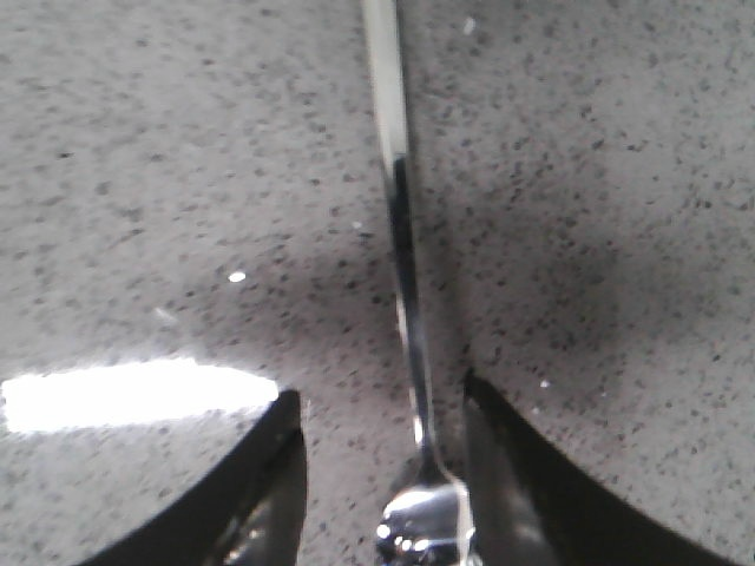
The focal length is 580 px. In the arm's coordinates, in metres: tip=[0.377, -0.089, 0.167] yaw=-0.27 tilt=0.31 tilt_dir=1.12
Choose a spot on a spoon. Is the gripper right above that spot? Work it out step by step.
Spoon: at (401, 271)
Where the gripper would land: (375, 365)
Error right in the image ≈ 0.008 m
Error up in the image ≈ 0.028 m
Image right, in the arm's axes = (cos(yaw), sin(yaw)) = (cos(-0.27), sin(-0.27)) = (0.964, -0.267)
Image up, in the arm's axes = (-sin(yaw), cos(yaw)) = (0.267, 0.964)
Move = error right · image right + error up · image up = 0.008 · (0.964, -0.267) + 0.028 · (0.267, 0.964) = (0.015, 0.025) m
New position = tip + move = (0.377, -0.089) + (0.015, 0.025) = (0.392, -0.064) m
Distance to move = √(0.015² + 0.025²) = 0.029 m
Lined up (within 0.02 m)? 0.029 ≥ 0.02, so no
